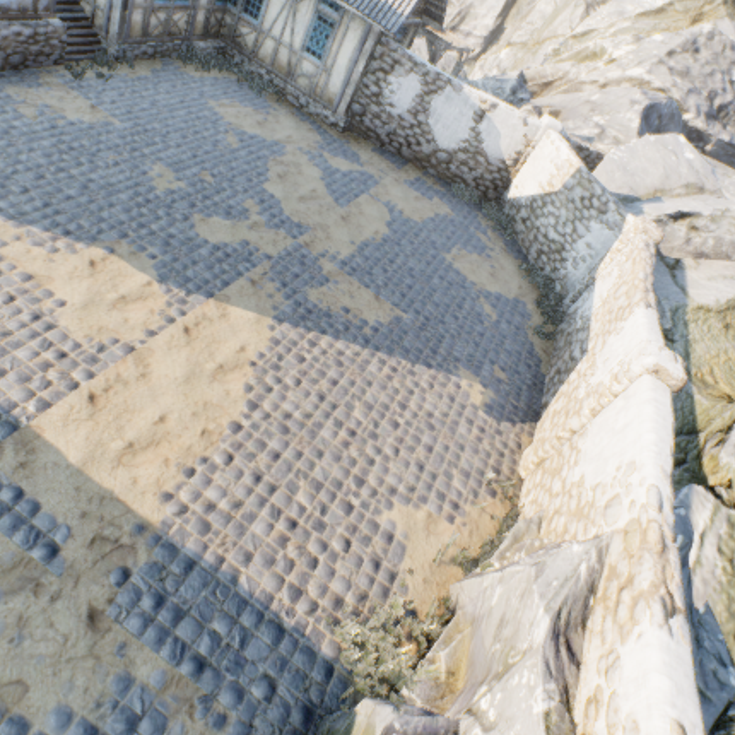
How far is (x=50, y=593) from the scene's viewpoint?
5774mm

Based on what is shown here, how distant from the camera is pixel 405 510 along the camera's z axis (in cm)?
849

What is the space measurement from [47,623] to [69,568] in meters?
0.55

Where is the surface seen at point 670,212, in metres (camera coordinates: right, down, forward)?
(7.91, -4.08, 14.23)

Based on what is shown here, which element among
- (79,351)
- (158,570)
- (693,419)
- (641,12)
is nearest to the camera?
(158,570)

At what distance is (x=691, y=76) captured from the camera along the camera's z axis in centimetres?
2322

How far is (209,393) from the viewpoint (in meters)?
8.29

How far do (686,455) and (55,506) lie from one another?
9.80 m

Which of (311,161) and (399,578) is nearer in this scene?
(399,578)

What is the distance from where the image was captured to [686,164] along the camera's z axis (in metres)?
17.6

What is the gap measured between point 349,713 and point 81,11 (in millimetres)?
16787

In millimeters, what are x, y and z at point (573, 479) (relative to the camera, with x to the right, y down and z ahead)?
(2997, 1604, 8234)

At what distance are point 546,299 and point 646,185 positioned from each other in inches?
214

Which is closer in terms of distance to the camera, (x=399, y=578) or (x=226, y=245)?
(x=399, y=578)

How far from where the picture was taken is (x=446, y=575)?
8.06 m

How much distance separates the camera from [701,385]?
11.5m

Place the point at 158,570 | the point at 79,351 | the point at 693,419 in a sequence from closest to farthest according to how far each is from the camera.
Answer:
1. the point at 158,570
2. the point at 79,351
3. the point at 693,419

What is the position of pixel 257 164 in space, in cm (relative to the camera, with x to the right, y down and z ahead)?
(-285, -524, 1364)

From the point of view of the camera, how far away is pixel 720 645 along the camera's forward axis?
6.41 metres

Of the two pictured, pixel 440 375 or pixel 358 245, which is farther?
pixel 358 245

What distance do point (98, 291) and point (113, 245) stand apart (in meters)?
1.28

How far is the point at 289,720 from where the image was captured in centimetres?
603

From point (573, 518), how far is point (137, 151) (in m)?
11.2
